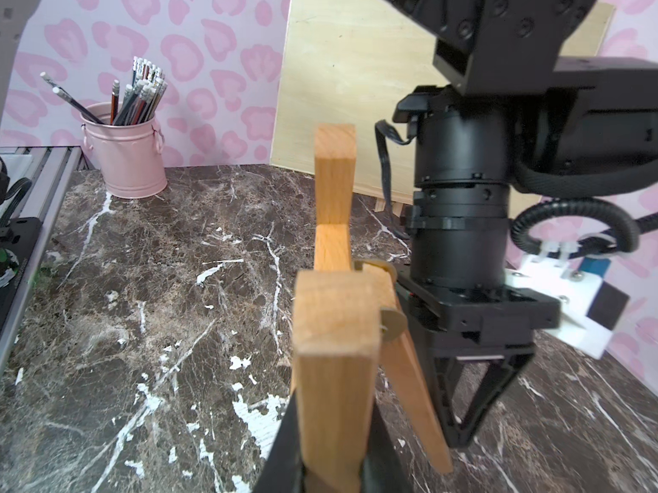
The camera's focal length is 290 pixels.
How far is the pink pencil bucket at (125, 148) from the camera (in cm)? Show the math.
True size ~ 11.0 cm
Opposite edges: (122, 126), (127, 198)
Size in pixels = sqrt((127 - 122)**2 + (198 - 126)**2) = 72 px
Depth = focal length * true size / size in pixels = 290 * 11.0 / 72 = 44.3 cm
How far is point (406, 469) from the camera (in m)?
0.27
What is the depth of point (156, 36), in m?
0.50
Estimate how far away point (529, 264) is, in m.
0.19
